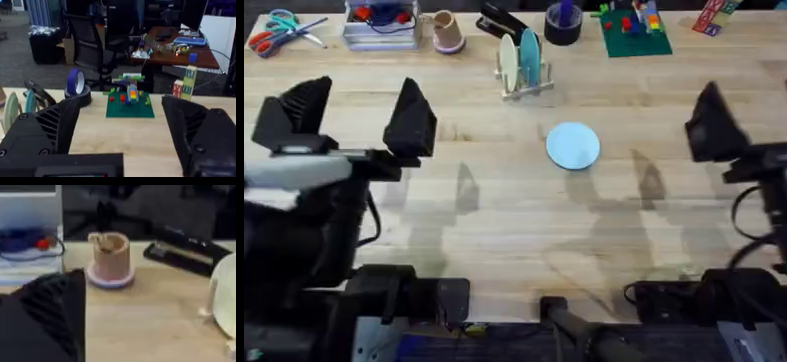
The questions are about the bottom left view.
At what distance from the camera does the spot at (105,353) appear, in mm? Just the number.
511
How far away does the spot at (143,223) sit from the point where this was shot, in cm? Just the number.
249.4
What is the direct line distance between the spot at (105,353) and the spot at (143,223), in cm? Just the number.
203.9
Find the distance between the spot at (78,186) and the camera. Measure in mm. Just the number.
2092
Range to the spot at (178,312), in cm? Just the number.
58.6
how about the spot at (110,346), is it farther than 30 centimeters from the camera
yes
